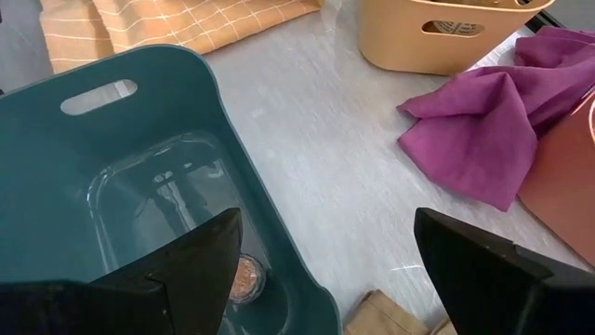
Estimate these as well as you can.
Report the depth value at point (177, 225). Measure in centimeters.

Approx. 30.5 centimeters.

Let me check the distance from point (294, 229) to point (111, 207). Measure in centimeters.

Approx. 19.1 centimeters.

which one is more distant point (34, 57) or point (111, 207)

Point (34, 57).

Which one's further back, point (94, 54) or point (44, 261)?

Point (94, 54).

